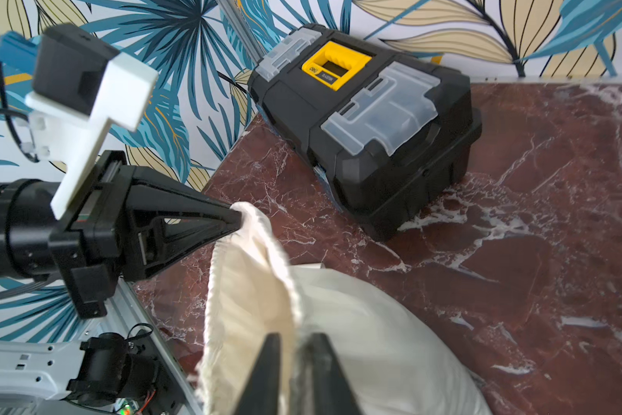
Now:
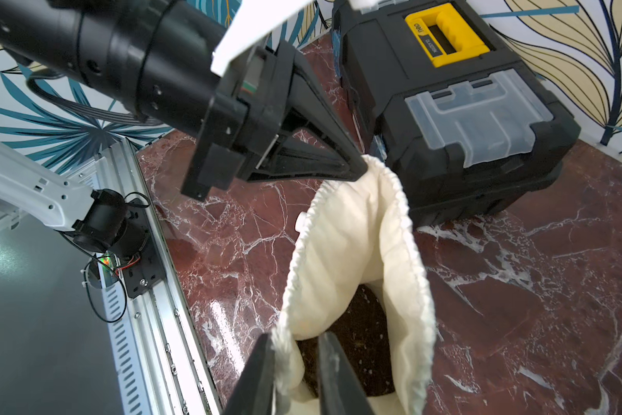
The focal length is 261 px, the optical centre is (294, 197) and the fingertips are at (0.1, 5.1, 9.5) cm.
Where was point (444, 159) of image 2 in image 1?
[369, 158]
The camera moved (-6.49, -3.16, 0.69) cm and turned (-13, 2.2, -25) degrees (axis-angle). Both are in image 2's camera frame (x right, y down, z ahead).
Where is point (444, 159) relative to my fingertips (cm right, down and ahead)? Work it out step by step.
Same point in image 1: (369, 158)
Lens distortion: small
With the camera's turn undone = (369, 158) rotated by (13, -2.2, 25) degrees = (384, 133)
Disparity in x = 384 - 444 = -60 px
Pixels from centre = 384 - 294 = 90 px
Depth = (focal length * move right - pixels from centre * move ahead) / disparity = (261 * (-6.49) - 90 * 0.69) / (-60) = (-1693.89 - 62.1) / (-60) = -1755.99 / (-60) = 29.3 cm
Right of the camera ~ 16.8 cm
Down from the camera ~ -3.9 cm
From the fingertips = (right, down, depth) - fingertips = (16.8, -3.9, 29.3) - (0.1, 5.1, 9.5) = (16.7, -9.0, 19.8) cm
Would closing now pinch that exact spot? no
